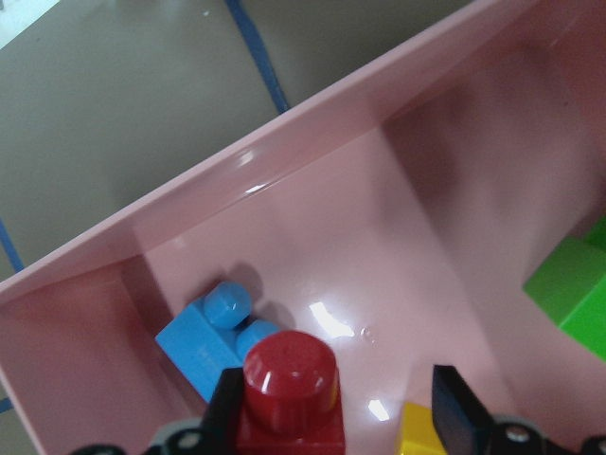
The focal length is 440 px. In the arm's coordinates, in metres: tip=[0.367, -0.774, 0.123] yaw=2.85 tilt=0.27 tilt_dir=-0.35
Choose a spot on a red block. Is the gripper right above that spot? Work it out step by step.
Red block: at (291, 414)
Going straight down, the gripper lands at: (337, 386)
Offset right in the picture ≈ -0.006 m
Offset up in the picture ≈ 0.007 m, after correcting for the viewing angle (in raw pixels, the point is below the landing spot)
Picture right, in the arm's axes = (cos(yaw), sin(yaw)) = (cos(2.85), sin(2.85)) = (-0.958, 0.287)
Picture up, in the arm's axes = (-sin(yaw), cos(yaw)) = (-0.287, -0.958)
Move = offset right * picture right + offset up * picture up = -0.006 * (-0.958, 0.287) + 0.007 * (-0.287, -0.958) = (0.004, -0.008) m
Goal = tip + move = (0.367, -0.774) + (0.004, -0.008) = (0.371, -0.782) m
Distance to move = sqrt(0.004^2 + (-0.008)^2) = 0.009 m
Lined up (within 0.02 m)? 0.009 < 0.02, so yes
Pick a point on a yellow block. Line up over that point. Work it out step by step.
Yellow block: at (419, 440)
Going straight down, the gripper lands at: (337, 386)
Offset right in the picture ≈ 0.028 m
Offset up in the picture ≈ -0.076 m
Picture right, in the arm's axes = (cos(yaw), sin(yaw)) = (cos(2.85), sin(2.85)) = (-0.958, 0.287)
Picture up, in the arm's axes = (-sin(yaw), cos(yaw)) = (-0.287, -0.958)
Move = offset right * picture right + offset up * picture up = 0.028 * (-0.958, 0.287) + (-0.076) * (-0.287, -0.958) = (-0.005, 0.081) m
Goal = tip + move = (0.367, -0.774) + (-0.005, 0.081) = (0.362, -0.693) m
Distance to move = sqrt((-0.005)^2 + 0.081^2) = 0.081 m
Already lined up (within 0.02 m)? 0.081 >= 0.02, so no
